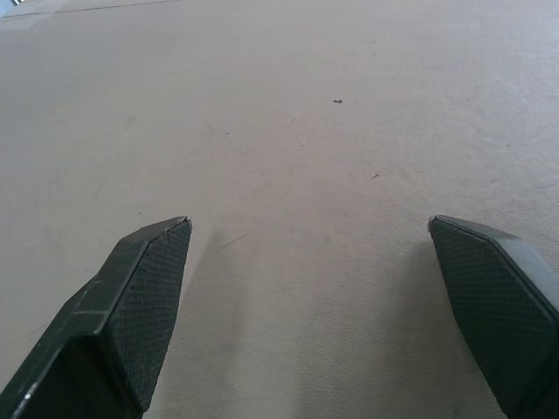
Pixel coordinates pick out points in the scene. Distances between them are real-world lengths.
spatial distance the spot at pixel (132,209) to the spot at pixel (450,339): 11.5 centimeters
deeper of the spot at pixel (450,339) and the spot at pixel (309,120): The spot at pixel (309,120)
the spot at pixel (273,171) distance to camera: 13.5 centimeters
